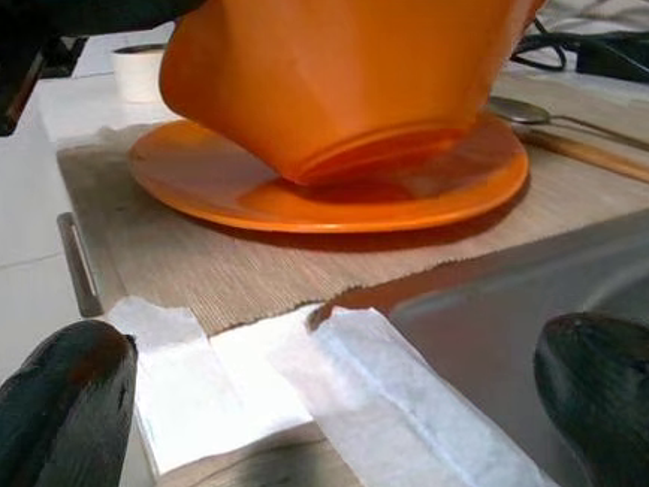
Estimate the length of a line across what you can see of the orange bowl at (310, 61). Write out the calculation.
Actual size ≈ 14.9 cm
Endpoints: (163, 61), (504, 61)
Apparent size = 504 - 163 = 341 px
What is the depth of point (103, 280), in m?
0.250
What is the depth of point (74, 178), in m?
0.376
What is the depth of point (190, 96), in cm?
26.9
